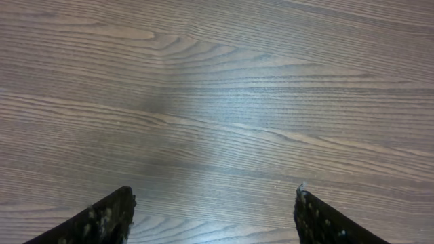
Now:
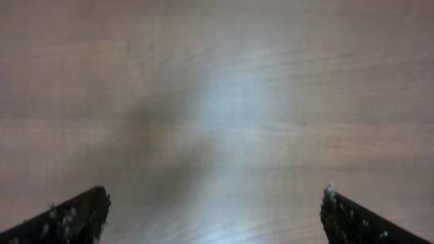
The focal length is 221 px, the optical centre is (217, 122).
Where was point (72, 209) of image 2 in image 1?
on the gripper
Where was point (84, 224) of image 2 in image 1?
on the gripper
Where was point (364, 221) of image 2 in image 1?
on the gripper
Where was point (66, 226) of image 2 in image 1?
on the gripper
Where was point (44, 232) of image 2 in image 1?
on the gripper
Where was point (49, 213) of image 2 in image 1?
on the gripper
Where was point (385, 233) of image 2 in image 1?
on the gripper
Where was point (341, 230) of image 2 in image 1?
on the gripper
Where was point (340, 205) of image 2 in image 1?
on the gripper
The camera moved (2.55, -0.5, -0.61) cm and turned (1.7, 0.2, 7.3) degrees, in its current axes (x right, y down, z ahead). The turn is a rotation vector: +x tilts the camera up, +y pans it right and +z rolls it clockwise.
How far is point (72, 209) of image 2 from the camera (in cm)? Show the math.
Same point in image 1: it moves with the camera, so can't triangulate
Depth ≈ 7.2 cm
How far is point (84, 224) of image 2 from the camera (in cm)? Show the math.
Same point in image 1: it moves with the camera, so can't triangulate
Depth ≈ 8.0 cm
